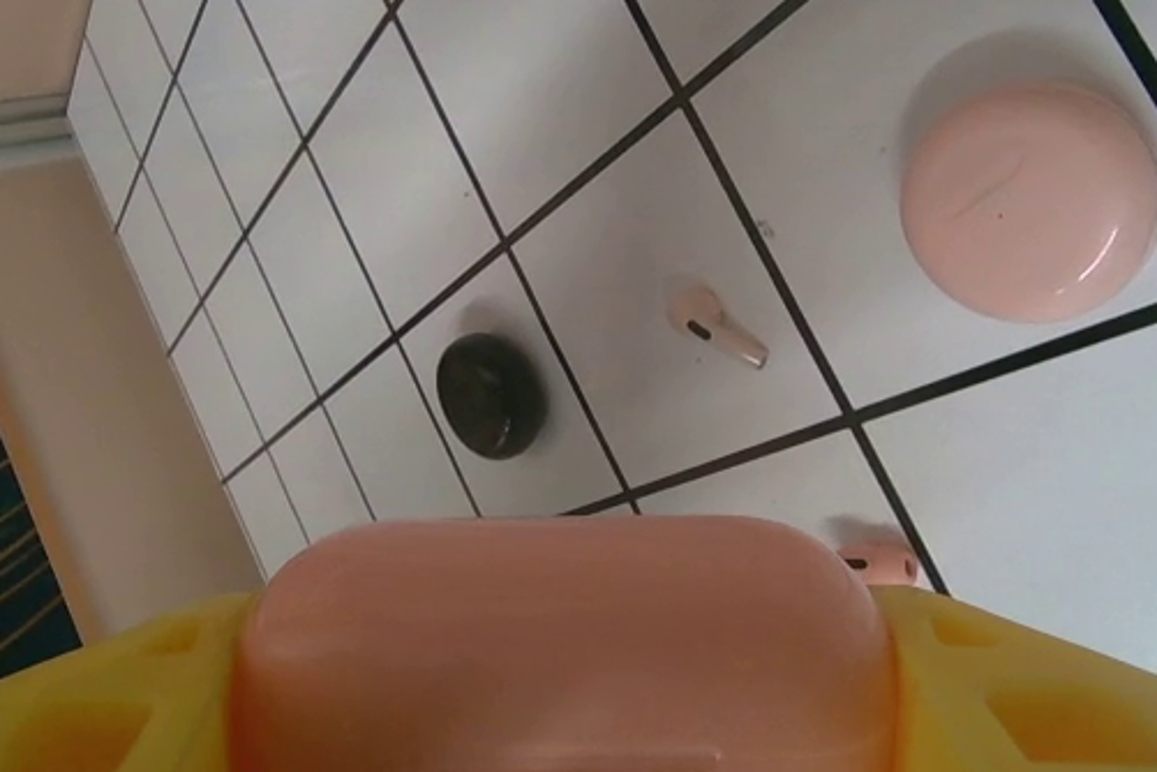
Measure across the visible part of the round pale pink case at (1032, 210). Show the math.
Real span ≈ 4.8 cm
Endpoints: (1032, 84), (1032, 322)
Span in pixels = 322 − 84 = 238 px
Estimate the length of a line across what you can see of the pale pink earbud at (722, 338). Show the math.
Real span ≈ 3.4 cm
Endpoints: (673, 289), (753, 369)
Span in pixels = √((753 − 673)² + (369 − 289)²) = 113 px
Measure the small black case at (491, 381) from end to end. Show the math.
Real span ≈ 4.8 cm
Endpoints: (491, 333), (491, 458)
Span in pixels = 458 − 333 = 125 px
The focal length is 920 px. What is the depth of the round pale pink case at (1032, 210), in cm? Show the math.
Distance from the camera = focal length × real span / span in pixels = 920 × 4.8 / 238 = 18.6 cm
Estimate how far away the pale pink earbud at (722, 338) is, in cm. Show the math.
Distance from the camera = focal length × real span / span in pixels = 920 × 3.4 / 113 = 27.7 cm
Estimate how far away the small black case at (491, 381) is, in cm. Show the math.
Distance from the camera = focal length × real span / span in pixels = 920 × 4.8 / 125 = 35.3 cm
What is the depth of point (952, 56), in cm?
19.9
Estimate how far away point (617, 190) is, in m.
0.285
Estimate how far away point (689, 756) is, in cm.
7.6
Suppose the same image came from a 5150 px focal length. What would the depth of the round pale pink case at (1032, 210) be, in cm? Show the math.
Distance from the camera = focal length × real span / span in pixels = 5150 × 4.8 / 238 = 103.9 cm
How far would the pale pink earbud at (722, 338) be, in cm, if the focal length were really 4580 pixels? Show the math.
Distance from the camera = focal length × real span / span in pixels = 4580 × 3.4 / 113 = 137.8 cm
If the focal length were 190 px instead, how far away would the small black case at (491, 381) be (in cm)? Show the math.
Distance from the camera = focal length × real span / span in pixels = 190 × 4.8 / 125 = 7.3 cm
